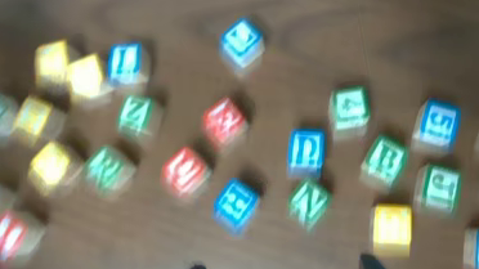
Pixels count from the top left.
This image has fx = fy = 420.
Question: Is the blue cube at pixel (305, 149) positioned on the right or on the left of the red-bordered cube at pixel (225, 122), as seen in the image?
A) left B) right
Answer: B

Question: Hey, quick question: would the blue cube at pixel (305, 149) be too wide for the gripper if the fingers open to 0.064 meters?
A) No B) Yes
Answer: A

